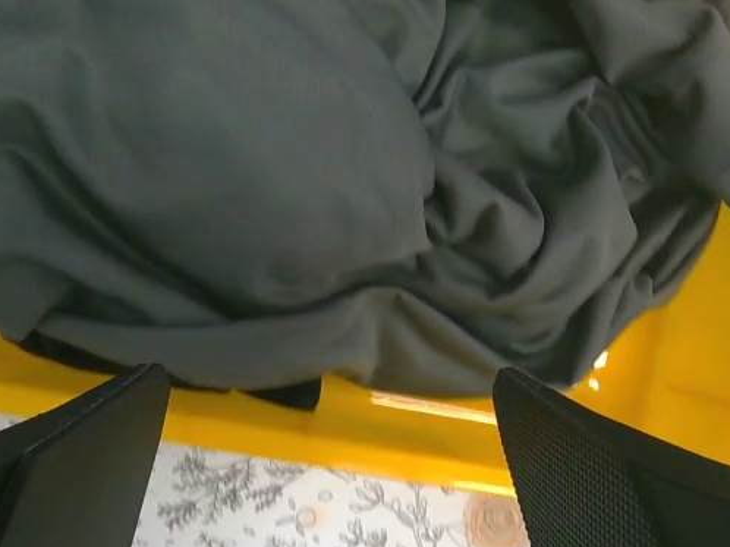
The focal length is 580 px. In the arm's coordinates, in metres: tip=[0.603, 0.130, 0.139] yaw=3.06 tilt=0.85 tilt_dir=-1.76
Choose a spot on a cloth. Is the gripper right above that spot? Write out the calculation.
Cloth: at (396, 172)
Going straight down, the gripper lands at: (309, 355)
Gap right in the image ≈ 0.025 m
Gap up in the image ≈ 0.060 m
Image right, in the arm's axes = (cos(yaw), sin(yaw)) = (cos(3.06), sin(3.06)) = (-0.997, 0.082)
Image up, in the arm's axes = (-sin(yaw), cos(yaw)) = (-0.082, -0.997)
Move = gap right * image right + gap up * image up = 0.025 * (-0.997, 0.082) + 0.060 * (-0.082, -0.997) = (-0.030, -0.058) m
New position = tip + move = (0.603, 0.130) + (-0.030, -0.058) = (0.573, 0.072) m
Distance to move = sqrt((-0.030)^2 + (-0.058)^2) = 0.065 m
Lined up (within 0.02 m)? 0.065 >= 0.02, so no
